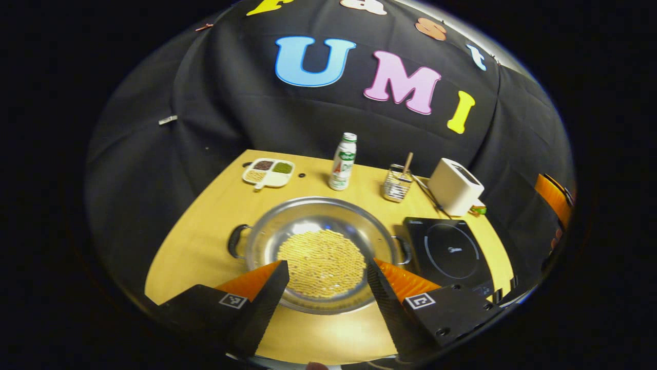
**Question:** Work out which of pixel (256,107) and the bean-filled pot near (317,252) is closer to the camera.
**Answer:** The bean-filled pot near (317,252)

**Question:** What distance is pixel (324,162) from the camera at?
**Answer:** 689mm

**Question:** From the camera's point of view, which is nearer: pixel (230,125) or pixel (205,265)?
**Answer:** Pixel (205,265)

**Question:** I'm trying to tell which is farther from the camera, pixel (242,163) or pixel (448,221).
**Answer:** Pixel (242,163)

